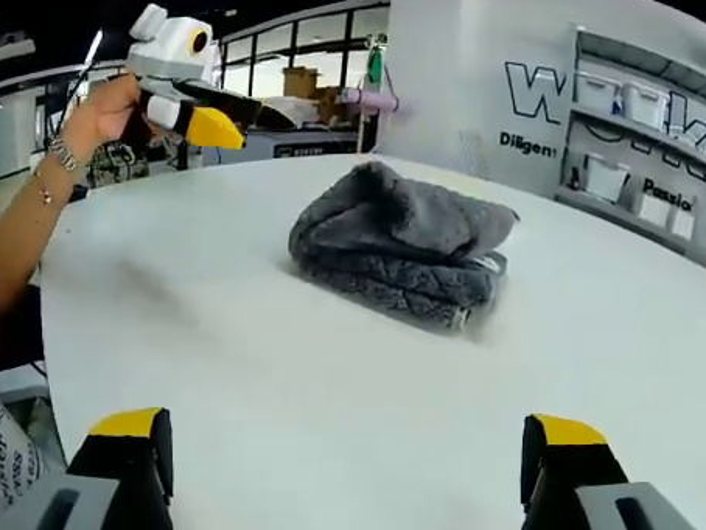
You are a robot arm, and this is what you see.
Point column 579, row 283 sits 0.366m from the camera.
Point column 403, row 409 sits 0.180m from the camera.
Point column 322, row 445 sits 0.153m from the camera.
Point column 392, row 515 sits 0.118m from the camera.
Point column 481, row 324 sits 0.270m from the camera.
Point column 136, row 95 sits 0.224m from the camera.
